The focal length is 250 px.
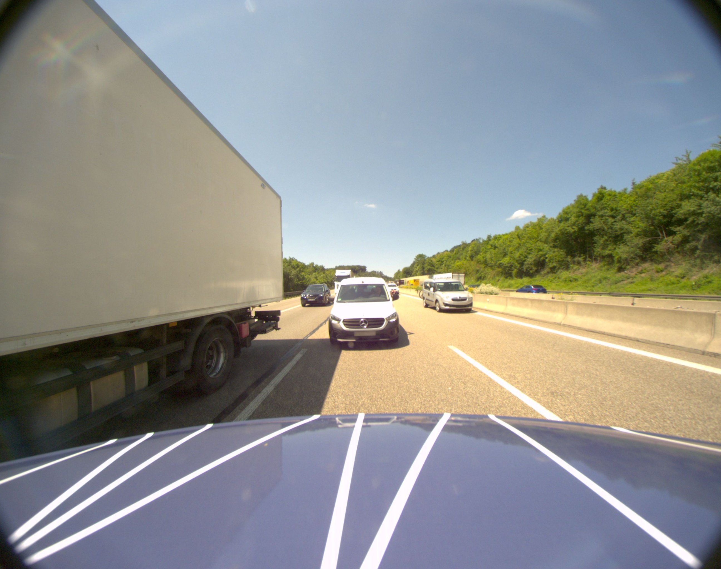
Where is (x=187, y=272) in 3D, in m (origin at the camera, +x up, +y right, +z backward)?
(0.18, -2.18, -3.16)

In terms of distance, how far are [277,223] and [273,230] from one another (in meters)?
0.43

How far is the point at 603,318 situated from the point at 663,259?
3974 cm

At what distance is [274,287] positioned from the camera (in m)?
6.17

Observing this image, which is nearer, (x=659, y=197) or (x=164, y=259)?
(x=164, y=259)

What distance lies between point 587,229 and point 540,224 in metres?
16.0

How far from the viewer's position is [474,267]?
7928 centimetres

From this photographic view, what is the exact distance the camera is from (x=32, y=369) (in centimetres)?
169

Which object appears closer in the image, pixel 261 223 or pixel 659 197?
pixel 261 223

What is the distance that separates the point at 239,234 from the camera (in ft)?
14.8

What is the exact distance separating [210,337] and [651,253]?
49.8 metres

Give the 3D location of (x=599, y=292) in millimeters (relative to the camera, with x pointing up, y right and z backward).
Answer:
(-634, 26391, -28170)

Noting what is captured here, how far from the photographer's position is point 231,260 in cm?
422

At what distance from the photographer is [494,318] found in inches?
456

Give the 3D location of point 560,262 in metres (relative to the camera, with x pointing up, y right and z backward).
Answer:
(4.49, 35.68, -45.44)

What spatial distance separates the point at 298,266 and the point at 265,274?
59.8m

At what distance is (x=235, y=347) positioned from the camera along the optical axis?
440 cm

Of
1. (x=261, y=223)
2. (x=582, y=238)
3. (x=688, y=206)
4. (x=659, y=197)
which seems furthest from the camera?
(x=582, y=238)

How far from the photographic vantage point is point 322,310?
16.9 metres

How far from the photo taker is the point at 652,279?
2943 centimetres

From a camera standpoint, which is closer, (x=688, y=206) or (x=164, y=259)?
(x=164, y=259)

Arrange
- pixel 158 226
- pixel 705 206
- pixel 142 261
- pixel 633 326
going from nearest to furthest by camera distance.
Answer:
pixel 142 261
pixel 158 226
pixel 633 326
pixel 705 206

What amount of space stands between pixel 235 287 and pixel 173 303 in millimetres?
1433
